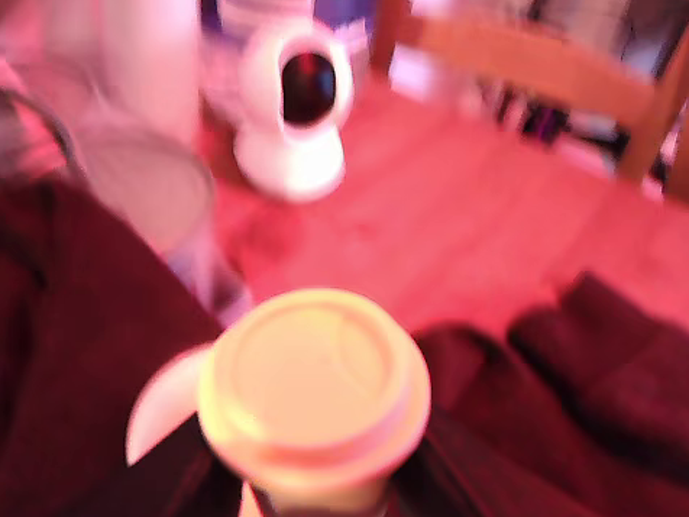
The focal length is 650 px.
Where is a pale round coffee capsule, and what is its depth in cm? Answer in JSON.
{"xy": [314, 398], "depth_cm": 9.2}
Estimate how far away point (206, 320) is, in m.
0.262
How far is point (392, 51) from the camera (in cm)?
73.8
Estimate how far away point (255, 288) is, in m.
0.416
